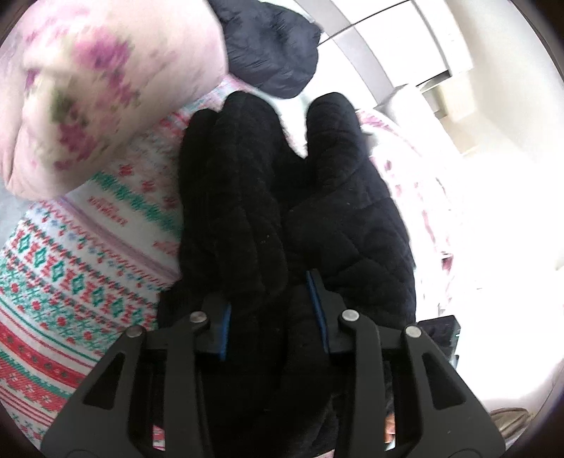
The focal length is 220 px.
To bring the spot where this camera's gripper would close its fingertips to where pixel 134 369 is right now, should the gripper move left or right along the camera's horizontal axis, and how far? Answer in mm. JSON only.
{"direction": "left", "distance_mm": 46}

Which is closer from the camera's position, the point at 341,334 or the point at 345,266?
the point at 341,334

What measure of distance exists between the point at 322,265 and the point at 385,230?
1.97 inches

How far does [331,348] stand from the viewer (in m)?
0.070

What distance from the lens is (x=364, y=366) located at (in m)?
0.055

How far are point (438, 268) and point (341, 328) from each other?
0.773m

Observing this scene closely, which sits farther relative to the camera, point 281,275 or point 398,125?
point 398,125

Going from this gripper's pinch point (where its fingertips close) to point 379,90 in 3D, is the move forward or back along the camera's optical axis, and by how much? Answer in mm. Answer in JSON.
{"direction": "forward", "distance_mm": 1569}

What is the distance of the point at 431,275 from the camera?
2.026 ft

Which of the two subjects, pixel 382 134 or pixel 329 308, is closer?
pixel 329 308

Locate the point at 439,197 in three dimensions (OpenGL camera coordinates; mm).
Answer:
(513, 86, -529)

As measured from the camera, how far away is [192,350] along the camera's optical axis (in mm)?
62

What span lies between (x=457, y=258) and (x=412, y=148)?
444 mm

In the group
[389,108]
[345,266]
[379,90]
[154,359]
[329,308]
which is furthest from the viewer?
[379,90]

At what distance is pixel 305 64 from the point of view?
50.0 centimetres

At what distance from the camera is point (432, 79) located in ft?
4.696

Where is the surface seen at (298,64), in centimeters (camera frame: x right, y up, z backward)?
(6.7, 44.8, -48.3)

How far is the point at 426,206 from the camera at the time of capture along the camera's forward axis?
537mm

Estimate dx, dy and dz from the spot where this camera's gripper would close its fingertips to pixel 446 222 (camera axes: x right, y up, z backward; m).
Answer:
(0.561, 0.041, -0.413)

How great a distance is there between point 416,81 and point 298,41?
2.022 metres

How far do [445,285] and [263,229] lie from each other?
845 mm

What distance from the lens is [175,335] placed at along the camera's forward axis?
0.223ft

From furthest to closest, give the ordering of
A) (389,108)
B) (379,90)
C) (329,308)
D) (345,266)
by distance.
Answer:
1. (379,90)
2. (389,108)
3. (345,266)
4. (329,308)

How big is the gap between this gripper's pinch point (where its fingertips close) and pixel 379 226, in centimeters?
7.8

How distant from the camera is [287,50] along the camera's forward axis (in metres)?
0.436

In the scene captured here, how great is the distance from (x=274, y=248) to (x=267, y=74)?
1.748 ft

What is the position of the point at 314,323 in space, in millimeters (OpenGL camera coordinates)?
(18, -44, -88)
